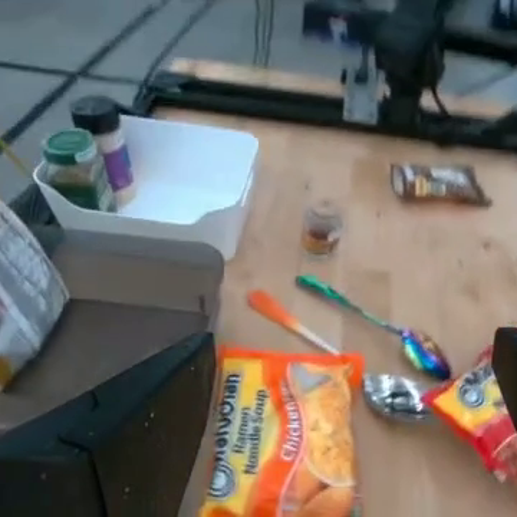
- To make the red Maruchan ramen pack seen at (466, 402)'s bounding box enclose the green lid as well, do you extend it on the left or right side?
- Left.
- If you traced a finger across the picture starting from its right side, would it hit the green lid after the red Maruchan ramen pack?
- Yes.
